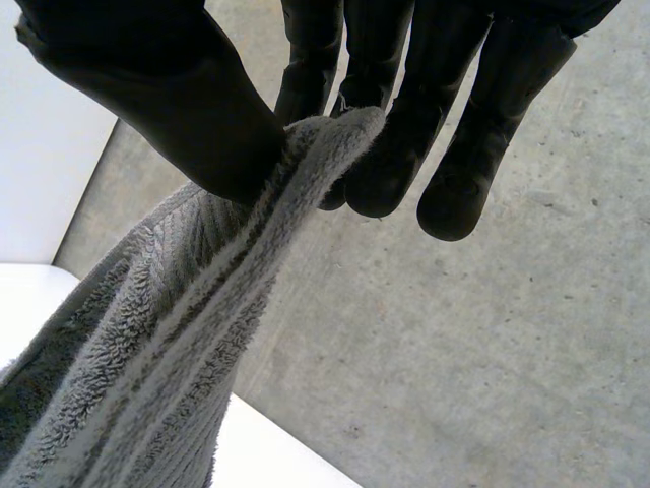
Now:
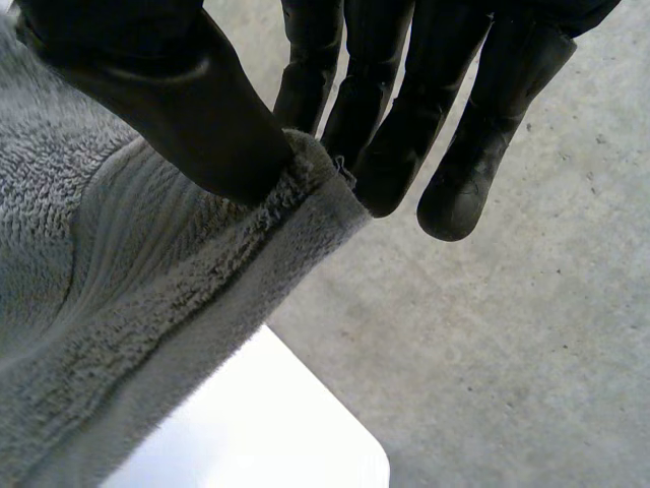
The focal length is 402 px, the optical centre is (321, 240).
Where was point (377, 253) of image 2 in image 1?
[479, 378]
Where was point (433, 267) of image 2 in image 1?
[550, 379]
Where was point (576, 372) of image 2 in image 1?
out of view
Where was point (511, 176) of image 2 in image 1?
[598, 255]
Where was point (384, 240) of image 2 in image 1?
[482, 361]
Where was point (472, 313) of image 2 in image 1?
[622, 424]
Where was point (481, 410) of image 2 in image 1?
out of view
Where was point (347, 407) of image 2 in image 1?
out of view
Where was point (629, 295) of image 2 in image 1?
out of view
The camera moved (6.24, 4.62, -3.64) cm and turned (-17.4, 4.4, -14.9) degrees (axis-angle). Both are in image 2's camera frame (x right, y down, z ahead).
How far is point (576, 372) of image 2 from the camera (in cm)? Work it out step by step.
Match in image 1: out of view, so can't triangulate
Estimated depth ≈ 68.1 cm
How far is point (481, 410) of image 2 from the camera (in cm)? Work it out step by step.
Match in image 1: out of view, so can't triangulate
Estimated depth ≈ 73.4 cm
